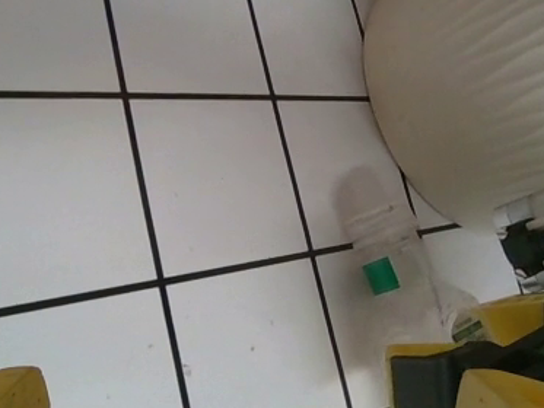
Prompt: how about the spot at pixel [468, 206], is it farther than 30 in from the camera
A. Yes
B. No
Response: B

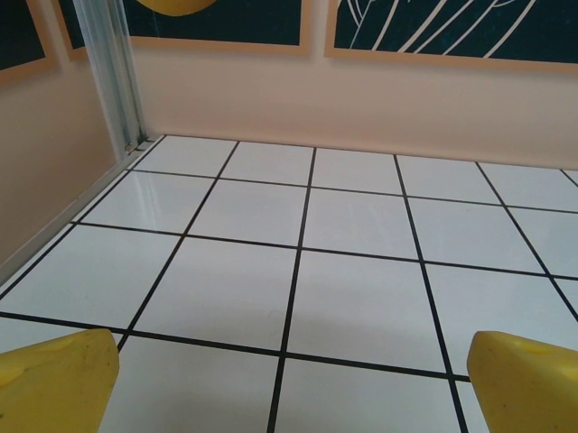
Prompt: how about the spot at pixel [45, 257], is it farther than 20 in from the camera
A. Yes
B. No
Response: B

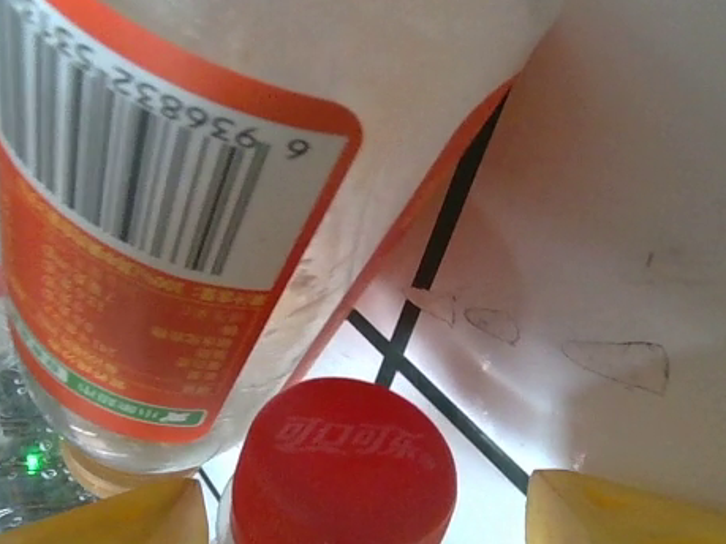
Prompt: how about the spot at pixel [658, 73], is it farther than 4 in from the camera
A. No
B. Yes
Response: A

